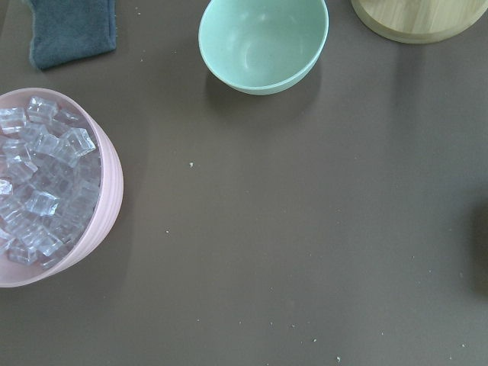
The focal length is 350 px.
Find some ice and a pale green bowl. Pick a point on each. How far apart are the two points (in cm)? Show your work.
Ice: pixel (12, 117), depth ≈ 38.0 cm
Pale green bowl: pixel (260, 45), depth ≈ 40.9 cm
Gap in the image plane ≈ 28.3 cm
Depth gap = 40.9 − 38.0 = 2.9 cm
Straight-line distance = √(gap in the image plane² + depth gap²) = √(28.3² + 2.9²) = 28.4 cm
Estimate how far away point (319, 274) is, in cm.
36.2
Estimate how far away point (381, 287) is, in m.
0.347
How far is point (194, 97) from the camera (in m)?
0.429
